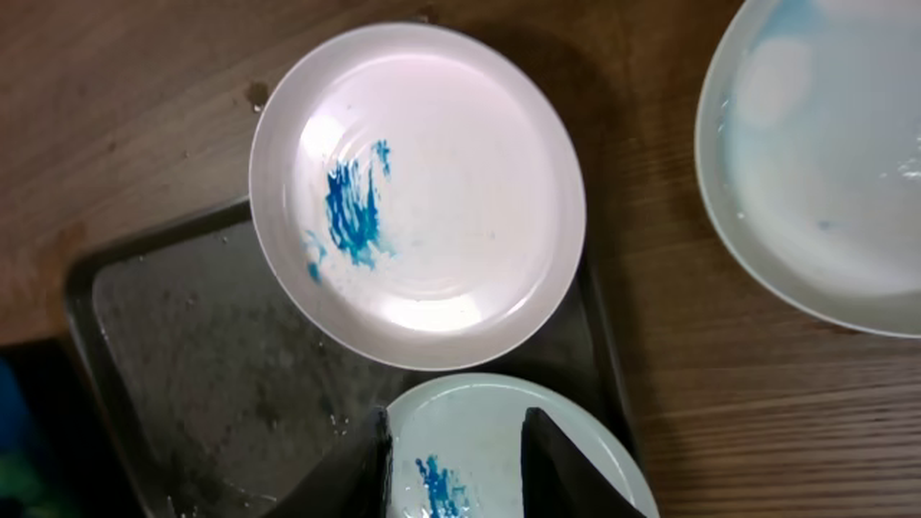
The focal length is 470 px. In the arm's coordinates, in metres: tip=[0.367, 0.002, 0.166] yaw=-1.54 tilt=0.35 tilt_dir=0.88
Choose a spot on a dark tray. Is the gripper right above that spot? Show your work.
Dark tray: pixel (232, 389)
Where the gripper would land: (538, 264)
Gap right in the image ≈ -0.228 m
Gap up in the image ≈ -0.116 m
Image right, in the arm's axes = (cos(yaw), sin(yaw)) = (cos(-1.54), sin(-1.54)) = (0.031, -1.000)
Image up, in the arm's axes = (-sin(yaw), cos(yaw)) = (1.000, 0.031)
Move = gap right × image right + gap up × image up = -0.228 × (0.031, -1.000) + (-0.116) × (1.000, 0.031) = (-0.123, 0.224) m
Goal = tip + move = (0.367, 0.002) + (-0.123, 0.224) = (0.244, 0.226) m
Length of the move = √((-0.123)² + 0.224²) = 0.256 m
Lined up (within 0.02 m)? 0.256 ≥ 0.02, so no
